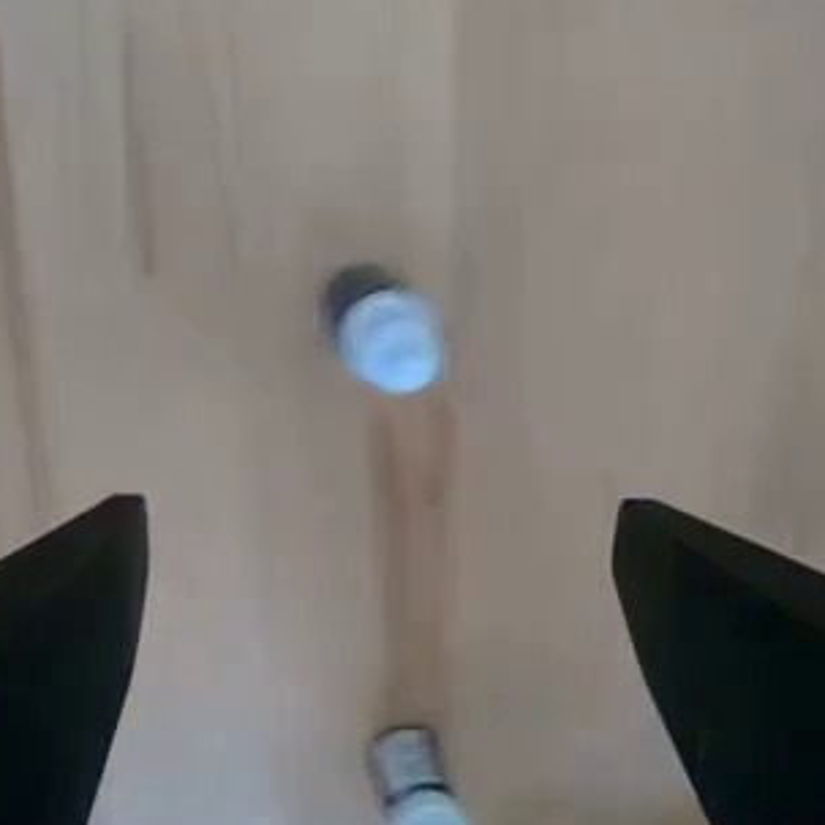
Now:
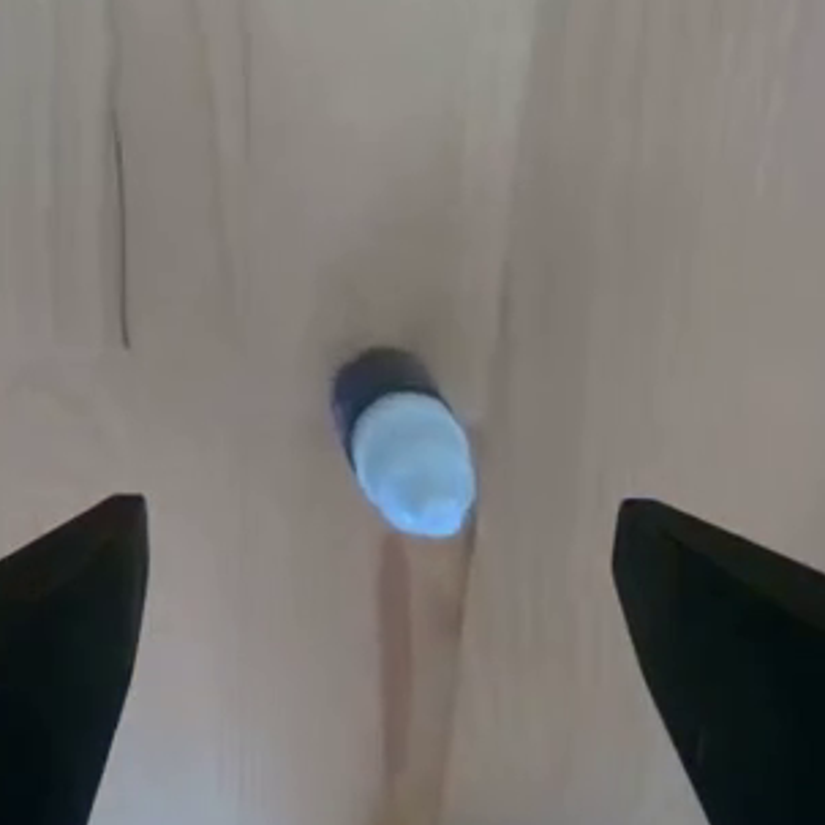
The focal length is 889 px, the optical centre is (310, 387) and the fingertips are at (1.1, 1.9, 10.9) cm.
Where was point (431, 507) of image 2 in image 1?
[406, 366]
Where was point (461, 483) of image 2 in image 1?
[433, 352]
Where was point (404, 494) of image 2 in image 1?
[383, 361]
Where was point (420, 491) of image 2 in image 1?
[397, 356]
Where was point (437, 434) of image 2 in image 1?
[410, 318]
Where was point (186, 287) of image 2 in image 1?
[196, 226]
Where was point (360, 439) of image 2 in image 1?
[347, 327]
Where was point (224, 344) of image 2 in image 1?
[230, 270]
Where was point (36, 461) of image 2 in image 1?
[85, 385]
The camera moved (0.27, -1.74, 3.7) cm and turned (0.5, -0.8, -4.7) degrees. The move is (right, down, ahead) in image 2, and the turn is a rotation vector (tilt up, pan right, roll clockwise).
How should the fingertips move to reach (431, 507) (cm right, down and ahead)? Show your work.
In image 1: (406, 366)
Lens distortion: small
With the camera's turn undone = (406, 366) rotated by (-0.5, 0.8, 4.7) degrees = (420, 382)
Disparity in y = 382 - 507 = -125 px
Pixels from centre = 382 - 387 = -5 px
Depth = (focal length * move down - pixels from centre * move ahead) / disparity = (889 * (-1.74) - (-5) * 3.7) / (-125) = (-1546.86 - (-18.5)) / (-125) = -1528.36 / (-125) = 12.2 cm
Right of the camera = (x - centre x) * depth / focal length = (431 - 310) * 12.2 / 889 = 1.7 cm
Down from the camera = (y - centre y) * depth / focal length = (507 - 387) * 12.2 / 889 = 1.6 cm
From the fingertips = (right, down, depth) - fingertips = (1.7, 1.6, 12.2) - (1.1, 1.9, 10.9) = (0.6, -0.3, 1.3) cm
Between the fingers? maybe
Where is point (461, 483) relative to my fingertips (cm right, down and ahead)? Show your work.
In image 1: (433, 352)
Lens distortion: small
With the camera's turn undone = (433, 352) rotated by (-0.5, 0.8, 4.7) degrees = (448, 370)
Disparity in y = 370 - 483 = -113 px
Pixels from centre = 370 - 387 = -17 px
Depth = (focal length * move down - pixels from centre * move ahead) / disparity = (889 * (-1.74) - (-17) * 3.7) / (-113) = (-1546.86 - (-62.9)) / (-113) = -1483.96 / (-113) = 13.1 cm
Right of the camera = (x - centre x) * depth / focal length = (461 - 310) * 13.1 / 889 = 2.2 cm
Down from the camera = (y - centre y) * depth / focal length = (483 - 387) * 13.1 / 889 = 1.4 cm
From the fingertips = (right, down, depth) - fingertips = (2.2, 1.4, 13.1) - (1.1, 1.9, 10.9) = (1.1, -0.5, 2.2) cm
Between the fingers? no
